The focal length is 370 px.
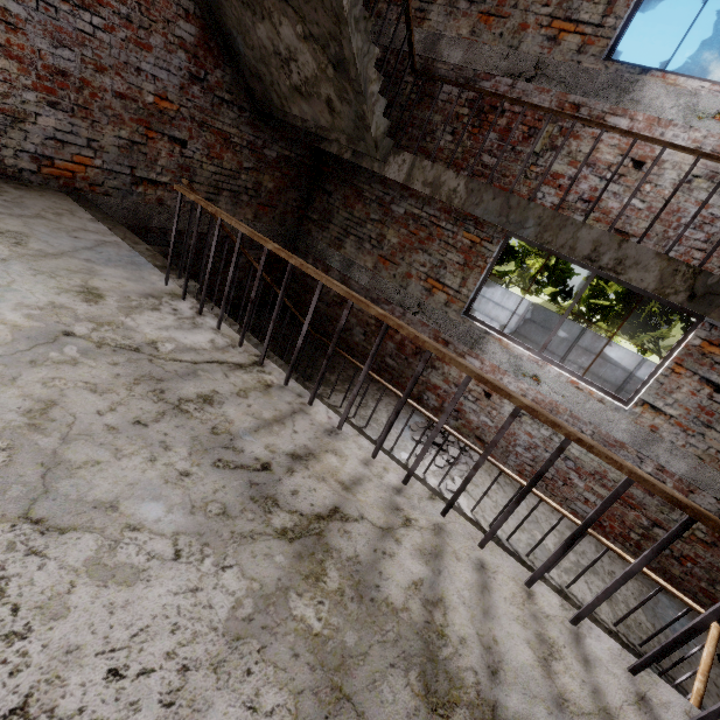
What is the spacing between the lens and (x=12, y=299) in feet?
7.39

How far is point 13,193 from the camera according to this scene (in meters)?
3.62

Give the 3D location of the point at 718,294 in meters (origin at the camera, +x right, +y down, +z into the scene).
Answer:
(3.00, -0.55, 3.15)

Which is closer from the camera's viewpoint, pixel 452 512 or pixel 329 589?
pixel 329 589

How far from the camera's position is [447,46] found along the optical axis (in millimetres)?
5436

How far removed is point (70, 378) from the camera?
6.22ft

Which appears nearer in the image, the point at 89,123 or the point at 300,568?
the point at 300,568

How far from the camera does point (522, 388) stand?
18.6 ft

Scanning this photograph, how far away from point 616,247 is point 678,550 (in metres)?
4.25

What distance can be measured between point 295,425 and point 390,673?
1287 millimetres

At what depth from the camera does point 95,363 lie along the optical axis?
81.0 inches

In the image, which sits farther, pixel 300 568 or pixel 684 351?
pixel 684 351

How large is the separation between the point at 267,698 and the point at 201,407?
136cm

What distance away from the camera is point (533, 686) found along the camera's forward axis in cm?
146

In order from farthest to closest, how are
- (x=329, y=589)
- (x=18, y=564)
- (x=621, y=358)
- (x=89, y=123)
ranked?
(x=621, y=358) > (x=89, y=123) > (x=329, y=589) > (x=18, y=564)

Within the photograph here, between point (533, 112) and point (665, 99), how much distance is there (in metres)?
1.41

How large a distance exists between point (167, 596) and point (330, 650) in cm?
59

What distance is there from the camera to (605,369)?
1890 centimetres

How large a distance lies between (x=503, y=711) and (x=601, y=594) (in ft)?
2.30

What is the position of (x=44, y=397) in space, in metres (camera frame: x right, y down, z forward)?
(-1.48, 0.18, 1.74)

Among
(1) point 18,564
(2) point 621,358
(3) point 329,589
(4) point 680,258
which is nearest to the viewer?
(1) point 18,564

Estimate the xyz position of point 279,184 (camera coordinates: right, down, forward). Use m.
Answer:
(-1.41, -3.05, 6.52)

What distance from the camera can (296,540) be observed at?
5.27 ft
